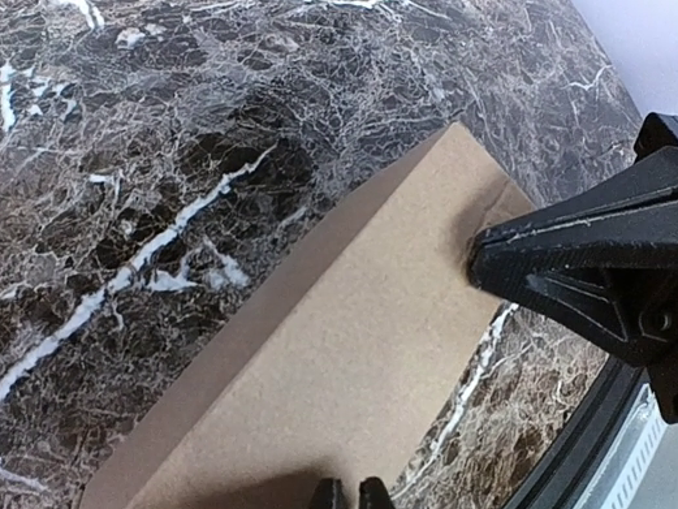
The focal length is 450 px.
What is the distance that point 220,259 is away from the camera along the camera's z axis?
0.627 feet

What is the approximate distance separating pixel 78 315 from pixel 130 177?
0.210 ft

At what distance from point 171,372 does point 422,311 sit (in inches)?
4.26

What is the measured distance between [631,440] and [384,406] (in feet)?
1.090

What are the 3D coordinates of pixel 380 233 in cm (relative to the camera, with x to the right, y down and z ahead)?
(1.1, -0.6, 12.0)

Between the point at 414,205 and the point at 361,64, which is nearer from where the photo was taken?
the point at 414,205

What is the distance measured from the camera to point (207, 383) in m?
0.108

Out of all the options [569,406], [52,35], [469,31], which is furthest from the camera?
[469,31]

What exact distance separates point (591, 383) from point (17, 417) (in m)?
0.357

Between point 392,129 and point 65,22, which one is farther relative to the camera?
point 392,129

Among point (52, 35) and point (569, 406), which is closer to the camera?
point (52, 35)

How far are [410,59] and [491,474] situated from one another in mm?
274

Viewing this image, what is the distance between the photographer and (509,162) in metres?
0.310

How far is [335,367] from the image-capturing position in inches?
4.08

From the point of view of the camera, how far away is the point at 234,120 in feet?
0.698

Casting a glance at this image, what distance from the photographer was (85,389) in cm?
15.0

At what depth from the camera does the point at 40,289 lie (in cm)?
15.1

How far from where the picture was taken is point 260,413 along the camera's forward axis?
93mm

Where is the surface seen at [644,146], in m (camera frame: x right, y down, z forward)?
(0.114, -0.041, 0.136)

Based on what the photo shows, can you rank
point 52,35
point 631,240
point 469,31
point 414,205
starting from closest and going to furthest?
point 631,240 → point 414,205 → point 52,35 → point 469,31

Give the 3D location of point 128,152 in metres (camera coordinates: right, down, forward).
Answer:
(-0.095, -0.046, 0.183)

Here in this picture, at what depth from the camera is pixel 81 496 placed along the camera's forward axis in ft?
0.445

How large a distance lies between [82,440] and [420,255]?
14.4 centimetres
